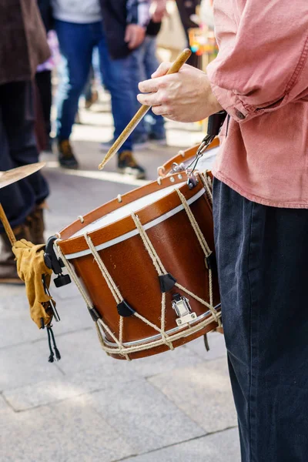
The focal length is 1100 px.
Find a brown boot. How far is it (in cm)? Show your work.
Pixel: (37, 224)
Opposite edges: (35, 244), (38, 205)
Size in pixels = √((38 - 35)² + (244 - 205)²) = 39 px
True size ≈ 14.1 cm
Distance from the camera = focal length × true size / size in pixels = 1100 × 14.1 / 39 = 397.7 cm
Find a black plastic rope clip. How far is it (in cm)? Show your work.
Pixel: (55, 263)
Opposite edges: (48, 239), (62, 286)
Size in pixels = √((62 - 48)² + (286 - 239)²) = 49 px
True size ≈ 9.9 cm
Distance from the camera = focal length × true size / size in pixels = 1100 × 9.9 / 49 = 222.2 cm
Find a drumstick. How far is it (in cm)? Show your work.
Pixel: (142, 112)
Opposite edges: (98, 169), (188, 48)
Size in pixels = √((188 - 98)² + (169 - 48)²) = 151 px
True size ≈ 29.2 cm
Distance from the camera = focal length × true size / size in pixels = 1100 × 29.2 / 151 = 212.7 cm
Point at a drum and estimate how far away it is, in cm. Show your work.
Pixel: (146, 267)
Opposite edges: (142, 356), (152, 182)
Size in pixels = √((152 - 142)² + (356 - 182)²) = 174 px
True size ≈ 36.1 cm
Distance from the camera = focal length × true size / size in pixels = 1100 × 36.1 / 174 = 228.2 cm
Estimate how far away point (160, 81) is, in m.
2.04
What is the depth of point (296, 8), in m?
1.81
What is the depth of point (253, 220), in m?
2.00
